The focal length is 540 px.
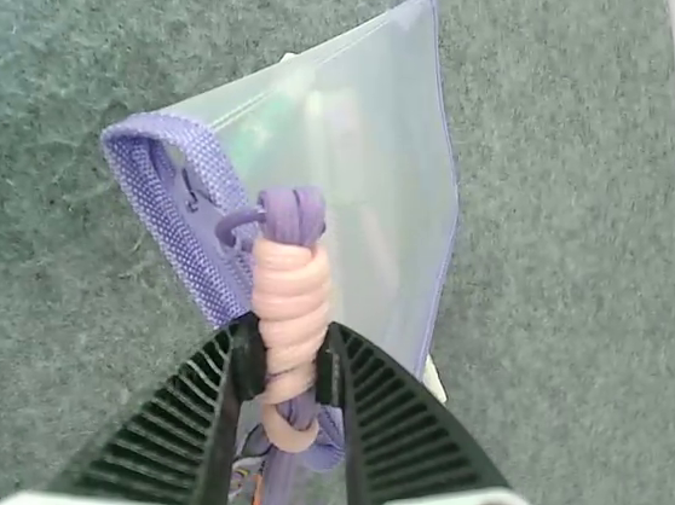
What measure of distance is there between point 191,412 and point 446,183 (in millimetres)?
250

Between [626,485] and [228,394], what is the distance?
0.405 metres

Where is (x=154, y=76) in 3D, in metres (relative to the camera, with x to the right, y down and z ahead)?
(-0.089, -0.086, 0.265)

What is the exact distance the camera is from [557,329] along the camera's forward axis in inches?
14.47

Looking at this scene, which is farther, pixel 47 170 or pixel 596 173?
pixel 596 173

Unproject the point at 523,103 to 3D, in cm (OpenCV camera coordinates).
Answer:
(11.4, -9.2, 33.8)

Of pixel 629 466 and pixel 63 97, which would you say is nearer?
pixel 63 97

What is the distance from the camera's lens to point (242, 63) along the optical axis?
0.278m

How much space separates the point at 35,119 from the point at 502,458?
13.29 inches

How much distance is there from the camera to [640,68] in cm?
36.4

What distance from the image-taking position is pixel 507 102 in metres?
0.334

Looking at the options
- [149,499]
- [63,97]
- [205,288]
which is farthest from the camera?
[63,97]

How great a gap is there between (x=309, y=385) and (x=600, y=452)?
1.133 feet

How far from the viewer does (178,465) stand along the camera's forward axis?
0.086 meters

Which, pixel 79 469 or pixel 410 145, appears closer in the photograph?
pixel 79 469

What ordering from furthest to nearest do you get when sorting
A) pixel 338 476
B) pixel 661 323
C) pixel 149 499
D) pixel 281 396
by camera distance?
1. pixel 661 323
2. pixel 338 476
3. pixel 281 396
4. pixel 149 499

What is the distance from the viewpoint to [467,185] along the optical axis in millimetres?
331

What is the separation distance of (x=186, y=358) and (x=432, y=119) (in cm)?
23.6

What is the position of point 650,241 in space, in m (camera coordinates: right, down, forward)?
(0.218, -0.008, 0.385)

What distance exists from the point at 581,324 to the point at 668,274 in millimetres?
82

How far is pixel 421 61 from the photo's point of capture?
30.8cm

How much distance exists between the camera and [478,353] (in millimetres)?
349

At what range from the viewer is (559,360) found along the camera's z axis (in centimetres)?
37.1
